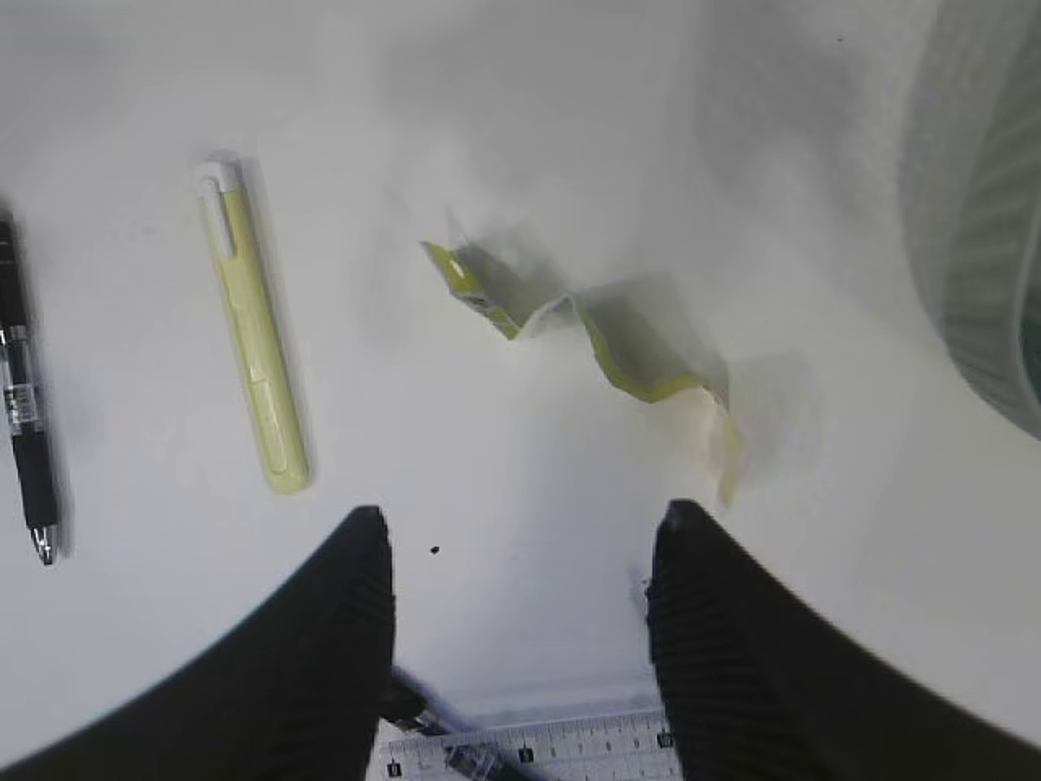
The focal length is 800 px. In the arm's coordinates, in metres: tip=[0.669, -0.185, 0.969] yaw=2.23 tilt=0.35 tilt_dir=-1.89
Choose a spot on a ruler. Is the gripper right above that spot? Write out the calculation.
Ruler: pixel (537, 747)
Where the gripper would land: (599, 369)
Offset right in the image ≈ -0.019 m
Offset up in the image ≈ -0.135 m
Image right, in the arm's axes = (cos(yaw), sin(yaw)) = (cos(2.23), sin(2.23)) = (-0.612, 0.790)
Image up, in the arm's axes = (-sin(yaw), cos(yaw)) = (-0.790, -0.612)
Move = offset right * image right + offset up * image up = -0.019 * (-0.612, 0.790) + (-0.135) * (-0.790, -0.612) = (0.118, 0.068) m
Target = tip + move = (0.669, -0.185) + (0.118, 0.068) = (0.787, -0.117) m
Length of the move = sqrt(0.118^2 + 0.068^2) = 0.136 m
Lined up (within 0.02 m)? 0.136 >= 0.02, so no
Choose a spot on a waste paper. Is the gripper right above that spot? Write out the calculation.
Waste paper: pixel (586, 326)
Where the gripper would land: (599, 369)
Offset right in the image ≈ -0.005 m
Offset up in the image ≈ 0.015 m
Image right, in the arm's axes = (cos(yaw), sin(yaw)) = (cos(2.23), sin(2.23)) = (-0.612, 0.790)
Image up, in the arm's axes = (-sin(yaw), cos(yaw)) = (-0.790, -0.612)
Move = offset right * image right + offset up * image up = -0.005 * (-0.612, 0.790) + 0.015 * (-0.790, -0.612) = (-0.009, -0.013) m
Target = tip + move = (0.669, -0.185) + (-0.009, -0.013) = (0.660, -0.198) m
Length of the move = sqrt((-0.009)^2 + (-0.013)^2) = 0.016 m
Lined up (within 0.02 m)? 0.016 < 0.02, so yes
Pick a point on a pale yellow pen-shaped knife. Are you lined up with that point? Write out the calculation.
Pale yellow pen-shaped knife: pixel (252, 344)
Where the gripper would land: (599, 369)
Offset right in the image ≈ -0.134 m
Offset up in the image ≈ 0.005 m
Image right, in the arm's axes = (cos(yaw), sin(yaw)) = (cos(2.23), sin(2.23)) = (-0.612, 0.790)
Image up, in the arm's axes = (-sin(yaw), cos(yaw)) = (-0.790, -0.612)
Move = offset right * image right + offset up * image up = -0.134 * (-0.612, 0.790) + 0.005 * (-0.790, -0.612) = (0.078, -0.109) m
Target = tip + move = (0.669, -0.185) + (0.078, -0.109) = (0.747, -0.294) m
Length of the move = sqrt(0.078^2 + (-0.109)^2) = 0.134 m
Lined up (within 0.02 m)? 0.134 >= 0.02, so no
